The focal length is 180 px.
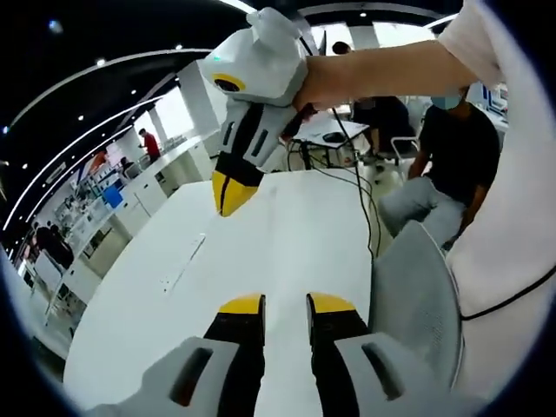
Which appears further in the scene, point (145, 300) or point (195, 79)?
point (195, 79)

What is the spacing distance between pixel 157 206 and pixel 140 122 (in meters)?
4.64

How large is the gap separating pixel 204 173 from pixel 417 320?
3492 mm

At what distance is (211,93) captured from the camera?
3447 millimetres

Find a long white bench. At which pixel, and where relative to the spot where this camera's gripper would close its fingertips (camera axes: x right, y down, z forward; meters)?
[287,234], offset (0.014, 0.029, 0.442)

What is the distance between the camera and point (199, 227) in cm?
71.9

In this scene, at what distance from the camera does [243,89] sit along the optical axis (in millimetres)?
120

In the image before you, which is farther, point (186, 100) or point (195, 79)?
point (186, 100)

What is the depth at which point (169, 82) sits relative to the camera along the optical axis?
368.4 centimetres

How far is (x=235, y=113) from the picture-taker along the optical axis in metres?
0.17

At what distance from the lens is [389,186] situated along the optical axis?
5.553 feet

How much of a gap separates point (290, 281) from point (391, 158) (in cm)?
166.4

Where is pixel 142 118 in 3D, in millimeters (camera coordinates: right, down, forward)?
(-4848, -3079, 4316)

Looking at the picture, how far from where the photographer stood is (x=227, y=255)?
0.55 metres

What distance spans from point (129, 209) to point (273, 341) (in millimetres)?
2563

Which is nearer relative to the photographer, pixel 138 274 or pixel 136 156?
pixel 138 274

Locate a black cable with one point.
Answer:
[360, 195]

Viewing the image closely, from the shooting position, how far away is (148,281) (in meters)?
0.53

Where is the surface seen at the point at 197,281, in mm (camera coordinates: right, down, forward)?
(-266, 228, 492)
